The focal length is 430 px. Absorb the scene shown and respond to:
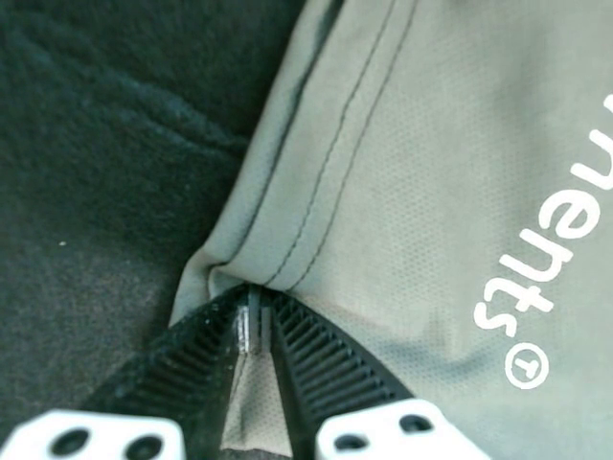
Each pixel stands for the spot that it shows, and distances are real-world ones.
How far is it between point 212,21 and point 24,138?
6.8 cm

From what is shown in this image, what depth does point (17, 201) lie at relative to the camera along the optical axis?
0.136m

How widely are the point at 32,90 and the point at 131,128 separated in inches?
1.27

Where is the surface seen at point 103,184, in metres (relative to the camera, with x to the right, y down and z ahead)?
(-0.062, -0.013, 0.133)

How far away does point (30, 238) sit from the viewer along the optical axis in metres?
0.138

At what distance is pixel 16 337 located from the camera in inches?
5.69

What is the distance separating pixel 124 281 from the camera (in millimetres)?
138

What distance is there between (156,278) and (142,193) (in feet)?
0.089

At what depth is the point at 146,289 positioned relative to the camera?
13.8 cm

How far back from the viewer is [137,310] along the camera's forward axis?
139 mm

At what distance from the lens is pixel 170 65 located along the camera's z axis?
12.5 cm

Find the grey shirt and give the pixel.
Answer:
[432,193]

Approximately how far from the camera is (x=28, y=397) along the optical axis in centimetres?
14.8

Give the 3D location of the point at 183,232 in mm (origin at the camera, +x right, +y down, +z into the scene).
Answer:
(-38, 2, 134)

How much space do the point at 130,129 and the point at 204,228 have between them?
36 mm
